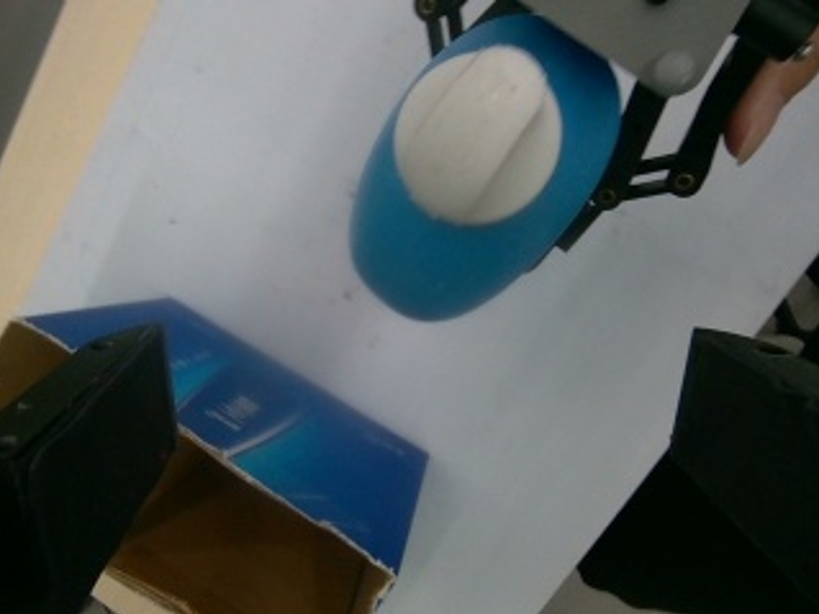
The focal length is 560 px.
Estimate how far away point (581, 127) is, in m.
0.127
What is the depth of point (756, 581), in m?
0.444
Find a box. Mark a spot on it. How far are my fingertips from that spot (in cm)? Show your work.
Where the fingertips would meet: pixel (412, 345), depth ≈ 11.4 cm
Box: pixel (268, 533), depth ≈ 40.8 cm
Forward = object depth - fingertip depth = 40.8 - 11.4 = 29.4 cm
Right of the fingertips ≈ -8.1 cm
Down from the fingertips ≈ 15.7 cm
Distance = sqrt(forward^2 + right^2 + down^2) = sqrt(29.4^2 + (-8.1)^2 + 15.7^2) = 34.3 cm
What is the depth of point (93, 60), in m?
0.463
